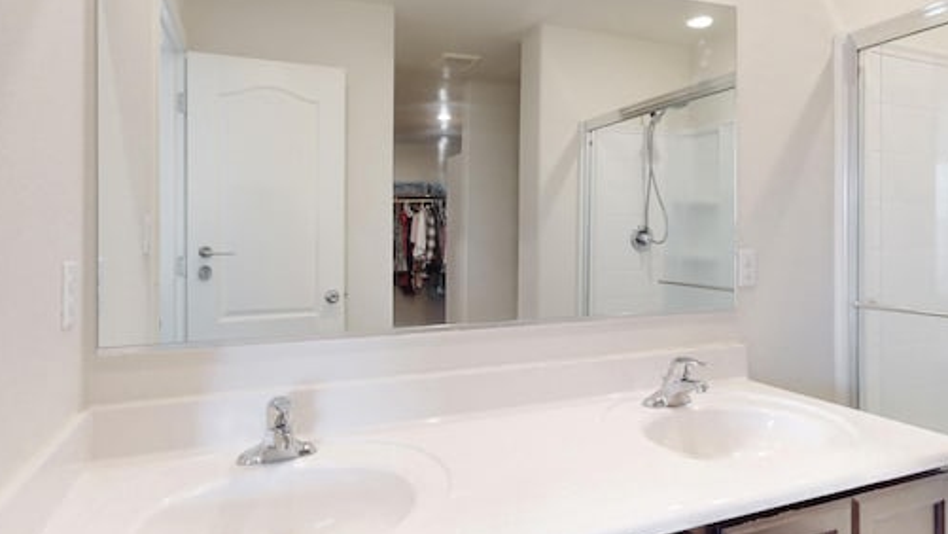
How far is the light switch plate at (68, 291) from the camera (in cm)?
104.4
